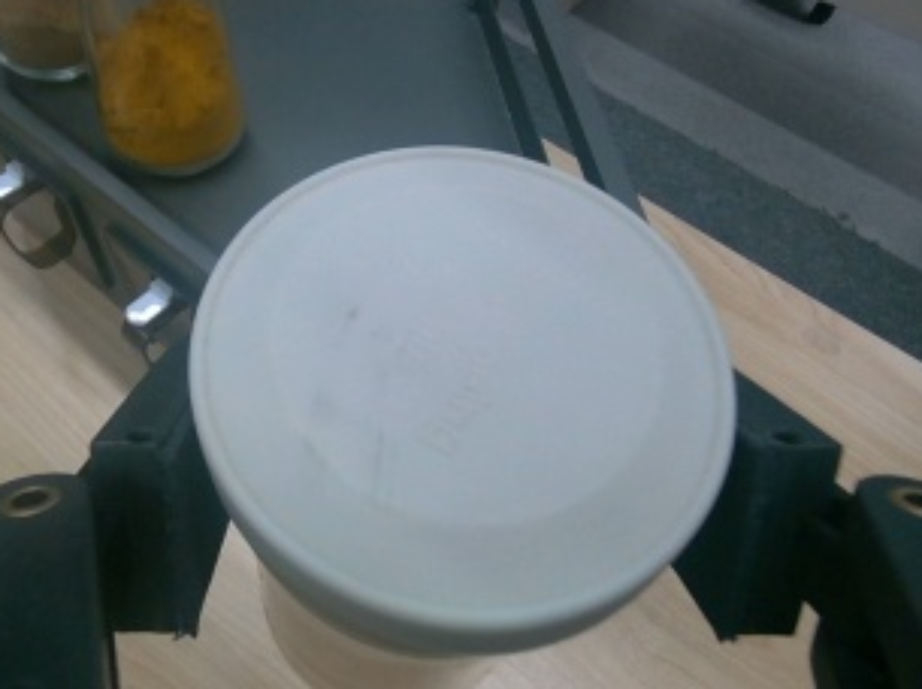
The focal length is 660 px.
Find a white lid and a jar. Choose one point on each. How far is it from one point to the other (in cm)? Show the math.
White lid: pixel (464, 370), depth: about 6.8 cm
Jar: pixel (170, 98), depth: about 25.4 cm
Offset across the image: about 12.7 cm
Depth offset = 25.4 - 6.8 = 18.6 cm
Distance = sqrt(offset across the image^2 + depth offset^2) = sqrt(12.7^2 + 18.6^2) = 22.5 cm
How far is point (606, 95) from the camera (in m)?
1.449
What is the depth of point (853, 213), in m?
1.308
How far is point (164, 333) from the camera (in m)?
0.297
